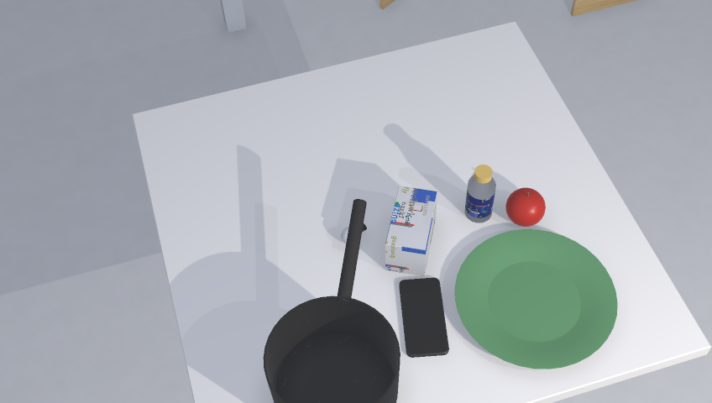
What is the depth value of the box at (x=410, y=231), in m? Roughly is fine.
1.5
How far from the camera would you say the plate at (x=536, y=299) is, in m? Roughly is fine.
1.5
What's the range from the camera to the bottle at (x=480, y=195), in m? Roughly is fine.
1.5
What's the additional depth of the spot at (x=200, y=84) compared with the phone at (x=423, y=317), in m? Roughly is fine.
1.5
